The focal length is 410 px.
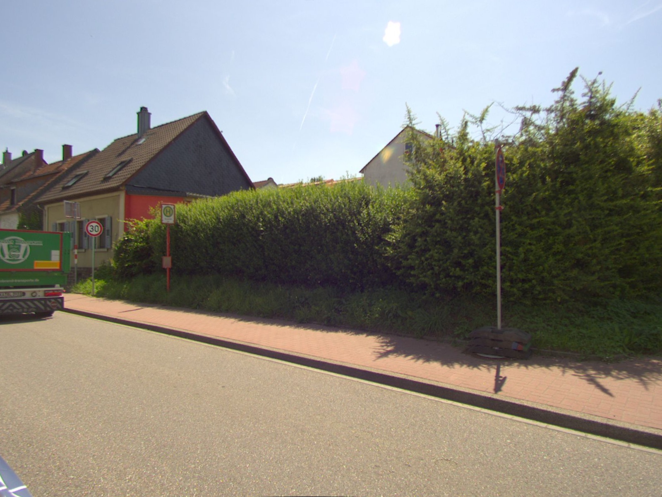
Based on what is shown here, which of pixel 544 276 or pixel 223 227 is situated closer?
pixel 544 276

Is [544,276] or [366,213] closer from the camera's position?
[544,276]

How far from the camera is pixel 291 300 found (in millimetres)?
9290

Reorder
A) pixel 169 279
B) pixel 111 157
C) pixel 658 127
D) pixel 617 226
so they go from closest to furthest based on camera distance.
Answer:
pixel 617 226 < pixel 658 127 < pixel 169 279 < pixel 111 157

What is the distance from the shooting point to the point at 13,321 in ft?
33.0

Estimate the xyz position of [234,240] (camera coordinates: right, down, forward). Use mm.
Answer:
(-2704, -216, 11404)

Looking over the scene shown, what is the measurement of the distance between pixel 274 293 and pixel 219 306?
159 centimetres

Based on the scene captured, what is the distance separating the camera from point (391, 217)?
27.8 feet

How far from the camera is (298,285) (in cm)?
1011

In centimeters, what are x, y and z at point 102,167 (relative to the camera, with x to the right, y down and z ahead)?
(-1373, -473, 2413)

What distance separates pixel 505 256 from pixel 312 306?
12.8 ft

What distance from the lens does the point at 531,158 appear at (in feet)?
23.0

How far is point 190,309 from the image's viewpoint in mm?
11072

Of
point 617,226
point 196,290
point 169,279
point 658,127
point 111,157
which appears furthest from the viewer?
point 111,157

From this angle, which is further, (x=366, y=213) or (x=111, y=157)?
(x=111, y=157)

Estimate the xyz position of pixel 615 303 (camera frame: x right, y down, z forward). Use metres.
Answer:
(4.57, 0.87, 6.89)

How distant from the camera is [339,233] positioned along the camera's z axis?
355 inches

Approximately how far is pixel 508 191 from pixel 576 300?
2.03 meters

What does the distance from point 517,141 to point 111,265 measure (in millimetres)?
15439

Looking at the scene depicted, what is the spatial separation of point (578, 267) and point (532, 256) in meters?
0.88

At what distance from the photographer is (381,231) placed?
27.9 ft

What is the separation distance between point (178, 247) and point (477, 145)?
981cm

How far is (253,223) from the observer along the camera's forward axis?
35.3ft
